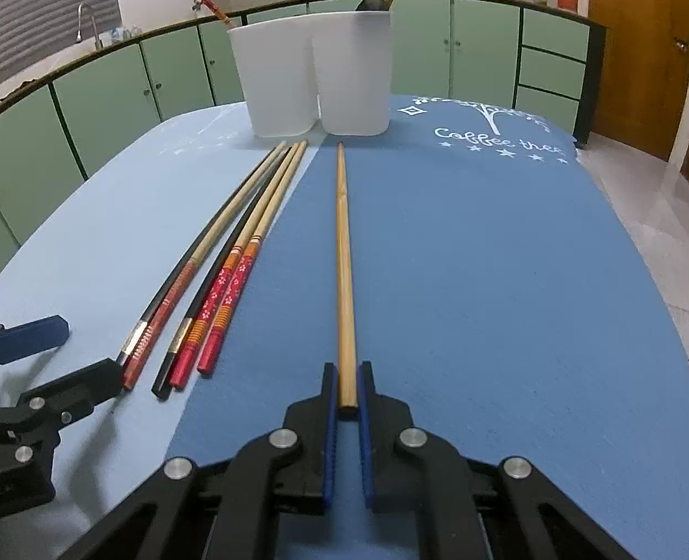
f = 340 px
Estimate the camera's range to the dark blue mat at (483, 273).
6.4 inches.
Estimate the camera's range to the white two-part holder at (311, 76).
10.8 inches.
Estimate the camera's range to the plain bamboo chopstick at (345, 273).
6.5 inches.
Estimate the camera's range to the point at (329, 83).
10.6 inches.
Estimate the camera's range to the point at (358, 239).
7.4 inches.
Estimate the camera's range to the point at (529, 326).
5.4 inches.
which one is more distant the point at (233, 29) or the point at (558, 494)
The point at (233, 29).
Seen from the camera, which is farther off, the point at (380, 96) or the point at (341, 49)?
The point at (380, 96).
